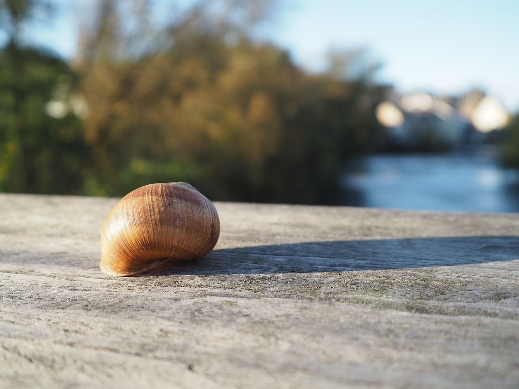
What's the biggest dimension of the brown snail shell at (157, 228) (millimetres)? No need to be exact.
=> 37 millimetres.
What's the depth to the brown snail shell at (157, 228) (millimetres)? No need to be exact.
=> 201 millimetres.
